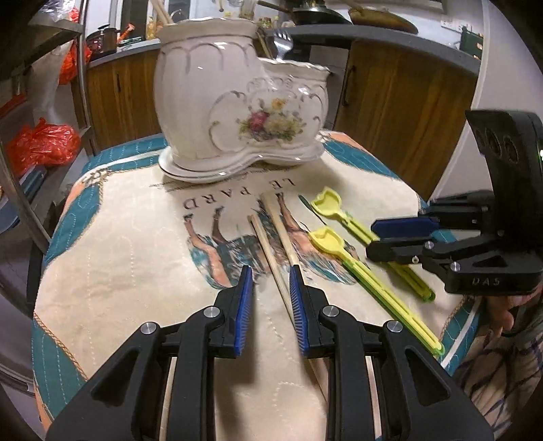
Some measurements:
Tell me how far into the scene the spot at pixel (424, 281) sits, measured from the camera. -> approx. 13.4 centimetres
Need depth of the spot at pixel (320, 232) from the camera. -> approx. 15.8 centimetres
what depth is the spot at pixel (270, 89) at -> approx. 15.2 centimetres
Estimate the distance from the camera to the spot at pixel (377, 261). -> approx. 14.3 centimetres
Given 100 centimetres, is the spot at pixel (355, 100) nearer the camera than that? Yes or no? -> yes
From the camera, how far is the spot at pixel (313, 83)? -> approx. 15.7 centimetres
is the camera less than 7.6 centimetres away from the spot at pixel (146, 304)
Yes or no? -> no
